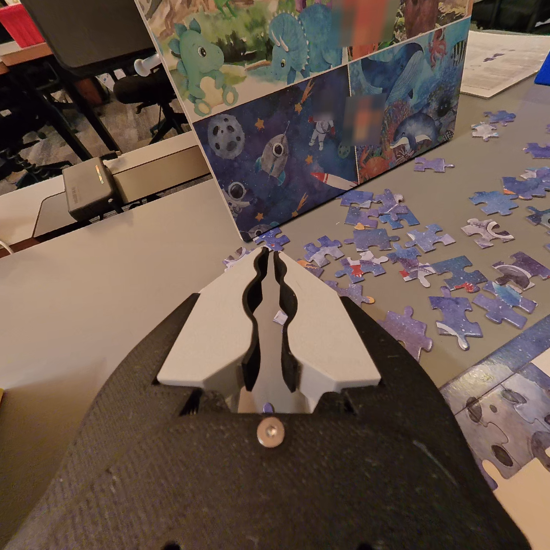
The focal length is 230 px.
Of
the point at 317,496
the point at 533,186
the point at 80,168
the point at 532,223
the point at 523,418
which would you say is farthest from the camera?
the point at 80,168

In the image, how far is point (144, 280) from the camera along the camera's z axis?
0.233m

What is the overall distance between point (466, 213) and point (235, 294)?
25.0cm

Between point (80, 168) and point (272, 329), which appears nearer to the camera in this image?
point (272, 329)

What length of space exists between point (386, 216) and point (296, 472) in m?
0.241

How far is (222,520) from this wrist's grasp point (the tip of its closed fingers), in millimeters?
127

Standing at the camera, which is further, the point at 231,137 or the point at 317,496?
the point at 231,137

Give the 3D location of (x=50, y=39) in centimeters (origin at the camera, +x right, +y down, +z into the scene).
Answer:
(-14.6, -15.3, 15.0)

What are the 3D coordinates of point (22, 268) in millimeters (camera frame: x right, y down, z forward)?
(-293, -7, 268)

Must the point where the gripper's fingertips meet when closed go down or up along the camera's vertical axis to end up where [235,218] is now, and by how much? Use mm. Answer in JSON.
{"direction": "up", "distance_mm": 40}

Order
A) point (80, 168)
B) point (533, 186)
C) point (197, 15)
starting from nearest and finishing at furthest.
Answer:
point (197, 15)
point (533, 186)
point (80, 168)

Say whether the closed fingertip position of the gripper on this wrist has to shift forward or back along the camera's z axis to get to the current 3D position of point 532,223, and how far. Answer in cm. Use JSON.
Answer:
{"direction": "forward", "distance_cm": 5.4}

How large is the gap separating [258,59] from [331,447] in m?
0.240

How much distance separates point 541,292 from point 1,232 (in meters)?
0.596

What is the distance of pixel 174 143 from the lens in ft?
1.321

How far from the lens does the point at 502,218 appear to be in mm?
216

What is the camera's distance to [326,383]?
0.065m

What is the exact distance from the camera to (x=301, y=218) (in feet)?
0.831

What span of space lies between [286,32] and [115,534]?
10.60 inches

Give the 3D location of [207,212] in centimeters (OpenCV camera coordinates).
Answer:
(-8.2, -7.6, 28.2)

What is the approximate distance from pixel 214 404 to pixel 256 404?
0.112 meters

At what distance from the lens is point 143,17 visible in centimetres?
14.7

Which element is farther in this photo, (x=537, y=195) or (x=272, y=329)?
(x=537, y=195)

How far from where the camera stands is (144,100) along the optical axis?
157.4 cm

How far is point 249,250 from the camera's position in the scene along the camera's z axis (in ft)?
0.778

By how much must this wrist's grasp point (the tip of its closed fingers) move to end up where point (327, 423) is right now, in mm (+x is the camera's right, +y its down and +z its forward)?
(12, 48, -101)

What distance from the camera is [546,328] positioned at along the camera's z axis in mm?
157
